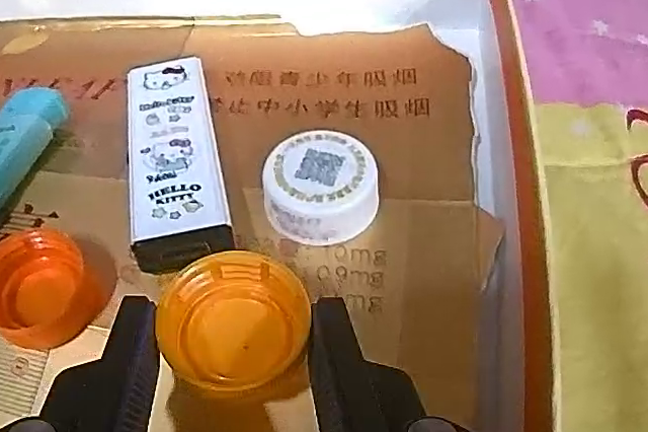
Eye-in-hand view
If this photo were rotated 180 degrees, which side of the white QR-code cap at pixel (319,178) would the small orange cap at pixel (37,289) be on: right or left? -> Right
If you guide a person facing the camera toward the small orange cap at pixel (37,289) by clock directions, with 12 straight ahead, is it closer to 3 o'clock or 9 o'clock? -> 3 o'clock
